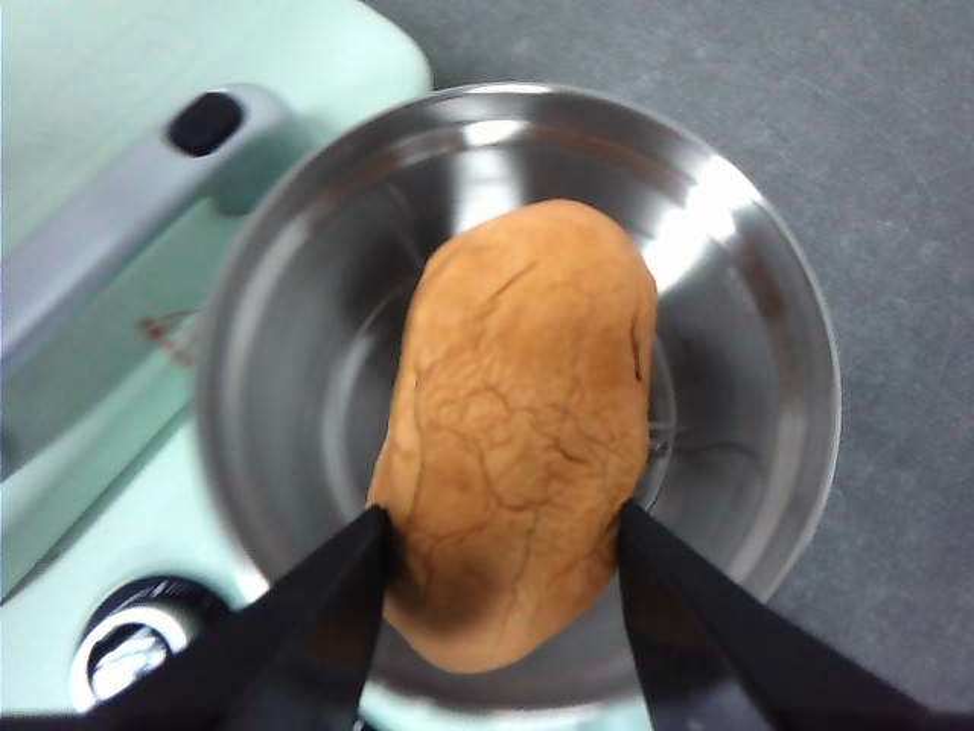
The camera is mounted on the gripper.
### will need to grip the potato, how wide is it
Something like 43 mm.

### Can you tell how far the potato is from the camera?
About 109 mm.

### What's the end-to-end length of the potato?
Maybe 82 mm.

